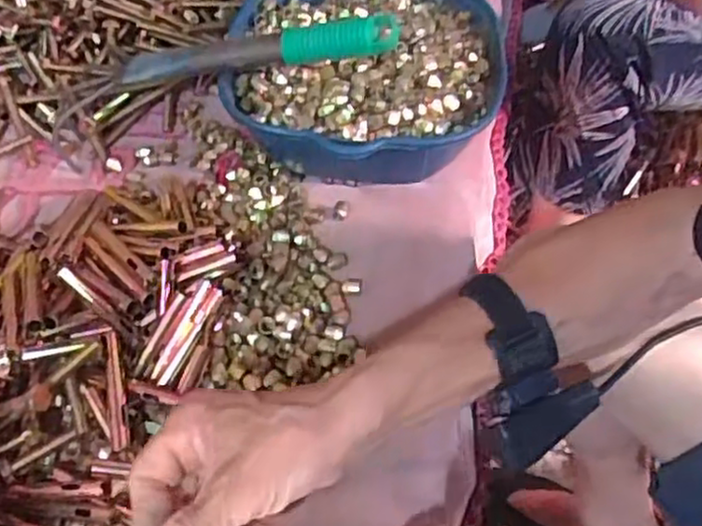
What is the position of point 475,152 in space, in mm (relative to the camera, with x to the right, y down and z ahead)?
(104, -94, 609)

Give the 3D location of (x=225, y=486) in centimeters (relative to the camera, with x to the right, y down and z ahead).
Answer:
(-6.2, 10.9, 34.8)

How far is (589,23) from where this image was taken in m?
0.741

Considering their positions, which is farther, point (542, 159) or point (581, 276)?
point (542, 159)

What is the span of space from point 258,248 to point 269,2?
22.9 cm

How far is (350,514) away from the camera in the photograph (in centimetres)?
44.3

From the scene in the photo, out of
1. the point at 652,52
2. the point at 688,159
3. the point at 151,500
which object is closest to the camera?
the point at 151,500

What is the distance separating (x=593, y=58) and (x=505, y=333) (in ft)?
1.524

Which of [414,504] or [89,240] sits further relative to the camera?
[89,240]

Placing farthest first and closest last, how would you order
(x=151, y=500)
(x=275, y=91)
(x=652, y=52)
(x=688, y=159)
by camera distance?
1. (x=688, y=159)
2. (x=652, y=52)
3. (x=275, y=91)
4. (x=151, y=500)

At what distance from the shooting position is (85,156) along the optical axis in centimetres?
63.9

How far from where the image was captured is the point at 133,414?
48.4 cm

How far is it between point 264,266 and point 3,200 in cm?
26.2

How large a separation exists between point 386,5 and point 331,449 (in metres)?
0.424

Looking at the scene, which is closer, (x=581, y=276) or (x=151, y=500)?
(x=151, y=500)

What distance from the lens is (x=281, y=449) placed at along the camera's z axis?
0.357 meters

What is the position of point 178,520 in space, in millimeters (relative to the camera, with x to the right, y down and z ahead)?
(-85, 126, 348)

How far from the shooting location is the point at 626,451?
615mm

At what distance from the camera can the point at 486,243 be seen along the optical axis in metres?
0.684

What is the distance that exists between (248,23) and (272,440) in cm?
39.9

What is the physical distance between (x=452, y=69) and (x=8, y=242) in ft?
1.286

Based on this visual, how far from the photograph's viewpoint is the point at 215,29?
67.5 cm

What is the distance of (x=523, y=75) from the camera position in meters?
1.118
